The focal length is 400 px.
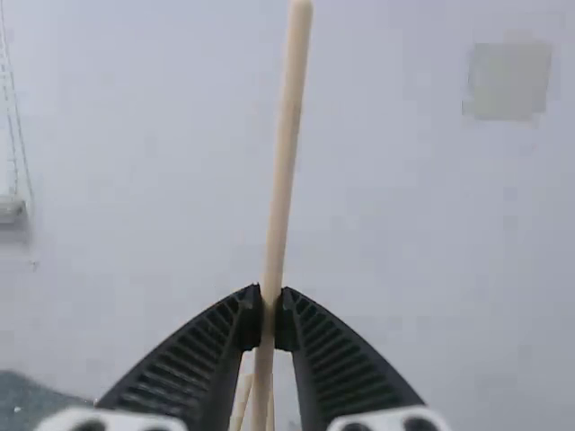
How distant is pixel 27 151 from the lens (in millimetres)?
492

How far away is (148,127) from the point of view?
0.435 metres

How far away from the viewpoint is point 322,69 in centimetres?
36.3

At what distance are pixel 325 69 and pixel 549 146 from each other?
0.192 meters

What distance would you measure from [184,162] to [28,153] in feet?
0.712

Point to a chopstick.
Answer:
(281,179)

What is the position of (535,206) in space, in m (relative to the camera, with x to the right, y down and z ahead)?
(0.189, -0.008, 0.322)

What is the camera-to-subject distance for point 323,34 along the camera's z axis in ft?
1.169

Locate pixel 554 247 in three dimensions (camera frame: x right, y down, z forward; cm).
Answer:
(20.4, 2.4, 32.1)

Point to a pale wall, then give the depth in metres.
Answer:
(448,224), 0.348 metres

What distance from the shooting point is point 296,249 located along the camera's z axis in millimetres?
404

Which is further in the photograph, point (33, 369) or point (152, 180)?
point (33, 369)

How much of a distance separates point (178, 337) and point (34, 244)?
0.526 meters

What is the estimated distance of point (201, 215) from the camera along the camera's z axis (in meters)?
0.435

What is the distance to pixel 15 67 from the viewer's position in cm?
47.2

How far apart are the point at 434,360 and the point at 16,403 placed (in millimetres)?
564

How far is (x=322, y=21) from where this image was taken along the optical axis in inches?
13.98

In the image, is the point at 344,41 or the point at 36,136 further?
the point at 36,136

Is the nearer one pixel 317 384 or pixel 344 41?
pixel 317 384
